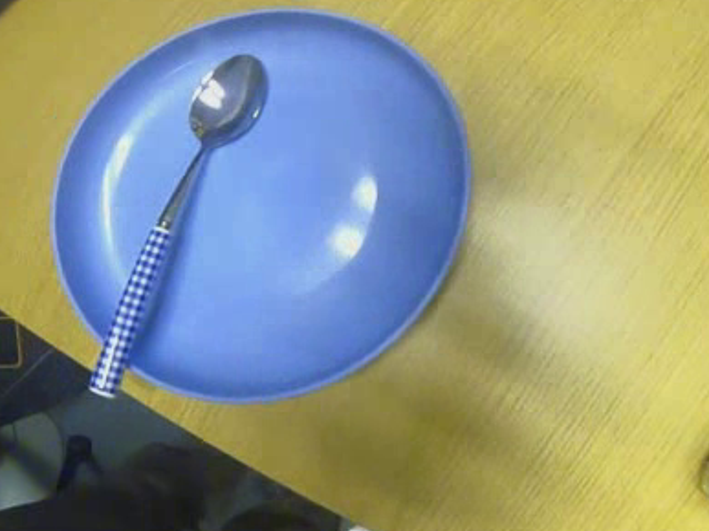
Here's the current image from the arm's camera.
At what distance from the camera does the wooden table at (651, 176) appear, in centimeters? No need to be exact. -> 28 cm, roughly.
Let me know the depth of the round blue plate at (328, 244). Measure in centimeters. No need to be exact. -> 29 cm from the camera.
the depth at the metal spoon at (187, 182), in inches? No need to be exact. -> The metal spoon at (187, 182) sits about 12 in away.
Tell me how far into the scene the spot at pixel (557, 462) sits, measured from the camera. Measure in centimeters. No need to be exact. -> Roughly 27 cm from the viewpoint.
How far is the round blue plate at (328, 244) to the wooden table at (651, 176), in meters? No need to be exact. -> Straight line: 0.16 m.
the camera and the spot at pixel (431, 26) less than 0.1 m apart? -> no
